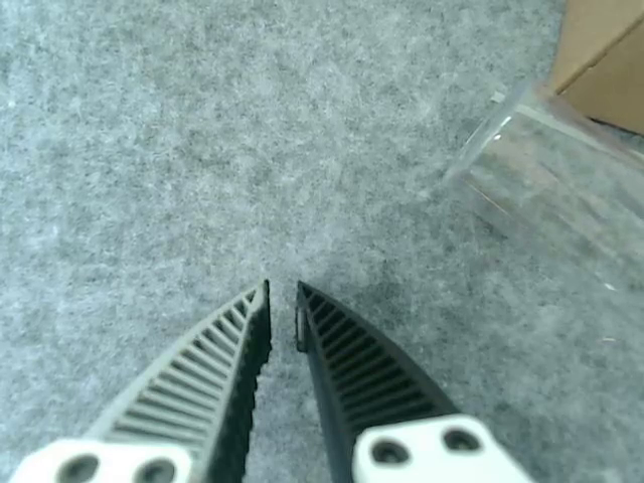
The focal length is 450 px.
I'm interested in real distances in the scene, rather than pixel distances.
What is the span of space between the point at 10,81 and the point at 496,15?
0.168 m

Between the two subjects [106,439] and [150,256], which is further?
[150,256]

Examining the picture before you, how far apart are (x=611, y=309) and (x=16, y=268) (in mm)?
186

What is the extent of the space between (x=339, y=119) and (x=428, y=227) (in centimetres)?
4.7

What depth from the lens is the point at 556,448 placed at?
136 millimetres

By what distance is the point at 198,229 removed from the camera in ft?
0.468

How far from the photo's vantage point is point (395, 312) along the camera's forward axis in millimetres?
141

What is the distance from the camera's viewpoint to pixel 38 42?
151mm

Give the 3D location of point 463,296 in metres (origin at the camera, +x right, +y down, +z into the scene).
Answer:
(0.045, 0.016, 0.143)

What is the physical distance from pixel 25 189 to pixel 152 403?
9.4 centimetres

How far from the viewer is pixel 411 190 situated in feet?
0.486

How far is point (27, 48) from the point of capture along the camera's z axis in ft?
0.495

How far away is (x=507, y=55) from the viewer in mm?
160

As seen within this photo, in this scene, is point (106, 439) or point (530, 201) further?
point (530, 201)

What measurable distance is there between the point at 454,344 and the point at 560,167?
0.070 metres

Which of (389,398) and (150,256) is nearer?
(389,398)

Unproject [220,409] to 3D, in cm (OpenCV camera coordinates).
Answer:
(-1.9, 3.1, 8.7)

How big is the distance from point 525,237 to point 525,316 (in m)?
0.025

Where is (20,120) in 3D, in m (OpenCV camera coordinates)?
(-0.097, -0.041, 0.146)

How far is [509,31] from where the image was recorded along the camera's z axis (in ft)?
0.530

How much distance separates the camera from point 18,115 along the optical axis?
0.147m
